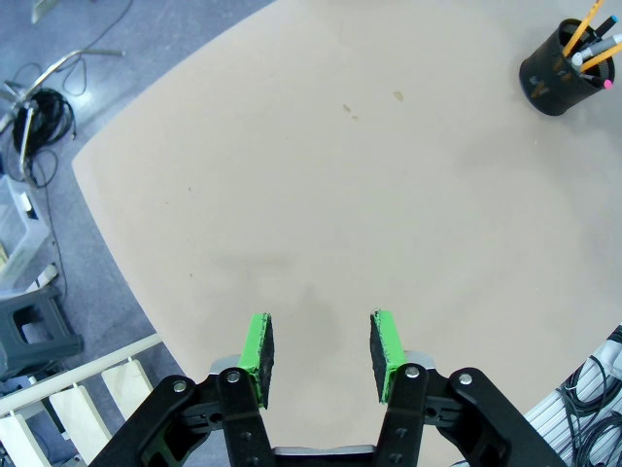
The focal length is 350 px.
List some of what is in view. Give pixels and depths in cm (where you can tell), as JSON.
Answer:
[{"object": "pens", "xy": [604, 26]}, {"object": "pen holder", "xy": [561, 73], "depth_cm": 26.0}]

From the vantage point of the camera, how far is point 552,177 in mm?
338

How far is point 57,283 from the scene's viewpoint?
1.305 m

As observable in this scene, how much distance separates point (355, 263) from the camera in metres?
0.357

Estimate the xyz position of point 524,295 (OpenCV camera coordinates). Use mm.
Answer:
(240, 64, 342)

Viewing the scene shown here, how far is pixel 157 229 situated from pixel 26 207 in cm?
139.0

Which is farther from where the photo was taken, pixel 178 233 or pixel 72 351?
pixel 72 351

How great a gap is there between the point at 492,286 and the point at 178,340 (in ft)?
1.164

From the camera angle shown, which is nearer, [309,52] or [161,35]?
[309,52]

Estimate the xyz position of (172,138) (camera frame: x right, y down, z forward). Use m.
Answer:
(-0.157, -0.114, 0.370)

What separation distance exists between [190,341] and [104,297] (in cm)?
117.4

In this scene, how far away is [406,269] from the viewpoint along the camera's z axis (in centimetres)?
35.2

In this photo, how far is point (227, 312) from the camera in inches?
14.45

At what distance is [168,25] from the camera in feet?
4.139

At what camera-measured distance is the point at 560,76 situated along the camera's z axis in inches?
10.40

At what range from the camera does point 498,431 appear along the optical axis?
7.7 cm

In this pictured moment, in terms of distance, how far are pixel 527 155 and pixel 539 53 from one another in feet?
0.391
